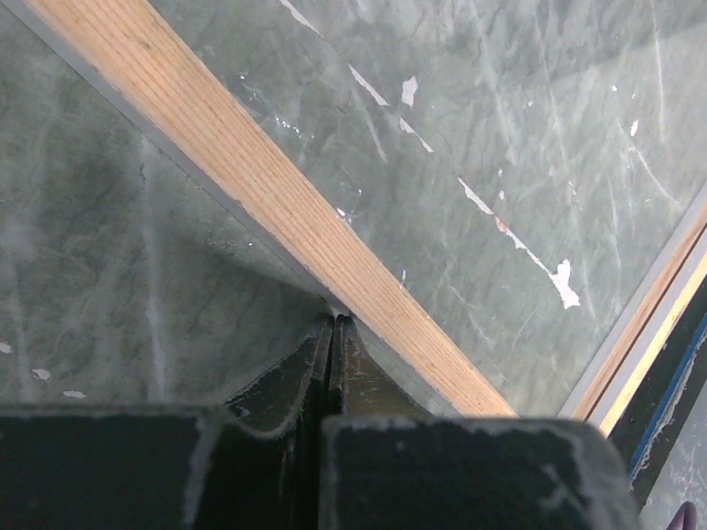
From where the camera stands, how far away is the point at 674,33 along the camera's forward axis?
227 mm

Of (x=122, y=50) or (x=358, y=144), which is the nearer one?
(x=122, y=50)

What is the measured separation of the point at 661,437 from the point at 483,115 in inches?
12.21

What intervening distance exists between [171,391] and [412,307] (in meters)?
0.084

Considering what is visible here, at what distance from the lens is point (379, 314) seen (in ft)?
0.526

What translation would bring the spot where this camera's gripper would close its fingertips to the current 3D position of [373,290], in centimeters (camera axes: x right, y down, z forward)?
(1.2, -1.0, 0.8)

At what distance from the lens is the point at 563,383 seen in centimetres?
25.2

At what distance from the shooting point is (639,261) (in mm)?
265

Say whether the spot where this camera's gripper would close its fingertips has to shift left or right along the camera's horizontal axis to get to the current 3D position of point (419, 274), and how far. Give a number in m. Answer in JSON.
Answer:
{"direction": "right", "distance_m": 0.029}

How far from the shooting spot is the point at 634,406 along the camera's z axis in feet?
1.030

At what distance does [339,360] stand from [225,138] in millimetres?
61

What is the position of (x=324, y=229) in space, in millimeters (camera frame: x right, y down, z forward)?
(-9, -11, 141)

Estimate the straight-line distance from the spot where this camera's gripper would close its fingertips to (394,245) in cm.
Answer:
3.4

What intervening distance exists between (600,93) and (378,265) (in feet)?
0.435

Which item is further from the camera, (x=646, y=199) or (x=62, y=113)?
(x=646, y=199)

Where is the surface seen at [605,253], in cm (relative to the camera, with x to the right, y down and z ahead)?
(12.9, -0.6, 24.2)

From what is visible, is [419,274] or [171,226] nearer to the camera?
[171,226]

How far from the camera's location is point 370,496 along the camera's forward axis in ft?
0.099

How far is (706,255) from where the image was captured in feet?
0.921

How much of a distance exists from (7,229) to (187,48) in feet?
0.182

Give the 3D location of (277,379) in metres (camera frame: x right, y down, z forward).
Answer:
(-0.015, 0.022, 0.092)

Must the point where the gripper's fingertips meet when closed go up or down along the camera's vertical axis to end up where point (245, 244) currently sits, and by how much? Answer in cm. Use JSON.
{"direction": "up", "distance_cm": 2.4}

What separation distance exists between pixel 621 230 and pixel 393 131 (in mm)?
160

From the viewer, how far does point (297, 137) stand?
131mm

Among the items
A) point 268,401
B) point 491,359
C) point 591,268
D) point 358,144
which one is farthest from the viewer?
point 591,268

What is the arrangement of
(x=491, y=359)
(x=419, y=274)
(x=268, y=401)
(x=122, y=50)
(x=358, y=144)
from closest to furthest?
1. (x=268, y=401)
2. (x=122, y=50)
3. (x=358, y=144)
4. (x=419, y=274)
5. (x=491, y=359)

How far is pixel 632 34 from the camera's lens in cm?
20.8
